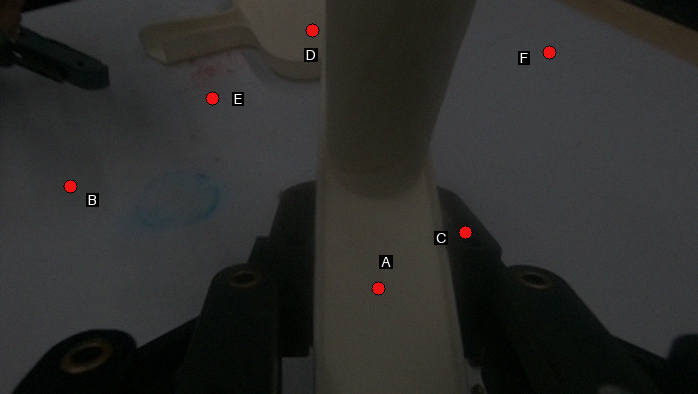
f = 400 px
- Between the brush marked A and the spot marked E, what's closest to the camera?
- the brush marked A
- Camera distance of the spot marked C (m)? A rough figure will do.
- 0.09 m
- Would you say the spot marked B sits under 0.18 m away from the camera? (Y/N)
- N
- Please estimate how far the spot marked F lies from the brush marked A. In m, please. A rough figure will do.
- 0.33 m
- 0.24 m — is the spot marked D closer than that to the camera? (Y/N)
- N
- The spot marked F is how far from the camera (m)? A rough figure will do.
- 0.34 m
